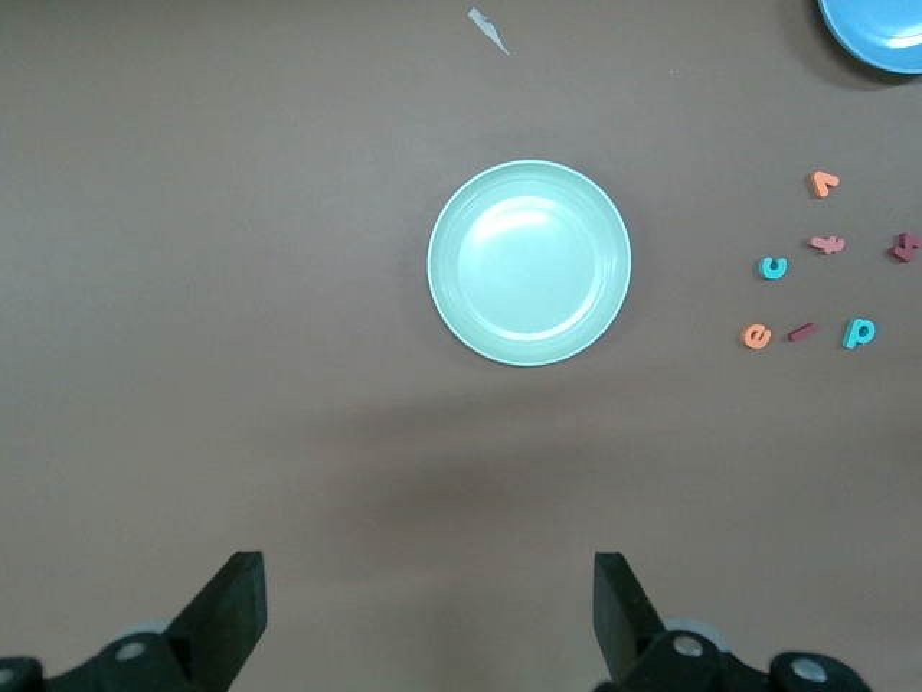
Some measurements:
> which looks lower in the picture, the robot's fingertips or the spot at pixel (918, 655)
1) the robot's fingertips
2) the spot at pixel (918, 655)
2
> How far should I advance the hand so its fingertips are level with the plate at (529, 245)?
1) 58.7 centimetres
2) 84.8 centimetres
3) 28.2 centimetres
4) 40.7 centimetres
4
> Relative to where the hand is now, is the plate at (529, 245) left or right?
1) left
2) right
2
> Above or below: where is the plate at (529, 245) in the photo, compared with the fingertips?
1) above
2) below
1
